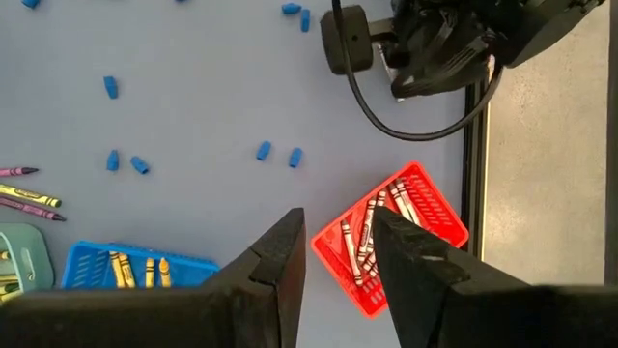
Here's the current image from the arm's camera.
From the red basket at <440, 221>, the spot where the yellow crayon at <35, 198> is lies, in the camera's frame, 0.470 m to the left, 0.030 m up and 0.029 m back.
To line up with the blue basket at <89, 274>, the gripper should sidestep left.
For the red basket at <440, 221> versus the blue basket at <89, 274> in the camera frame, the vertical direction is up.
